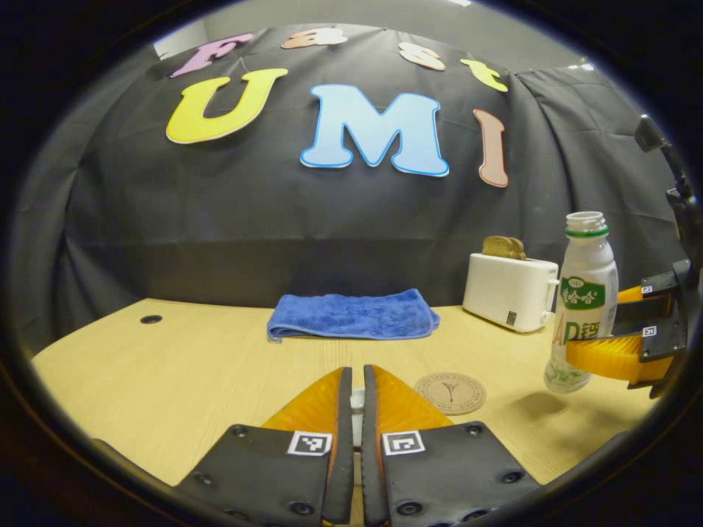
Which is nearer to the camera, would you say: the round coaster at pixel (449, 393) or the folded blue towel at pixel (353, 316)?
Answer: The round coaster.
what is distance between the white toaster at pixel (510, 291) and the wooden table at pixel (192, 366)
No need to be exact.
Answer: 0.63 m.
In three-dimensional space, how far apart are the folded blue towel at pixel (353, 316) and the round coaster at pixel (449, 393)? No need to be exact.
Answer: 0.28 m.
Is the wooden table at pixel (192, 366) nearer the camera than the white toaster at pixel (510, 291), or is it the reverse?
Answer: The wooden table.
